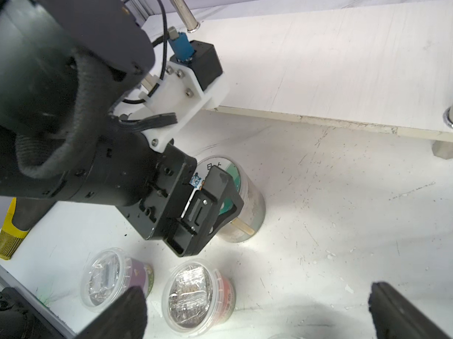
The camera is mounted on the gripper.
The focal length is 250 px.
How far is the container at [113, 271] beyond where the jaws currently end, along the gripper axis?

roughly 15.8 centimeters

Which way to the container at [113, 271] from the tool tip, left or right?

left

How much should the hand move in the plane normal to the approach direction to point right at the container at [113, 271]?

18.3 centimeters left, 17.6 centimeters down

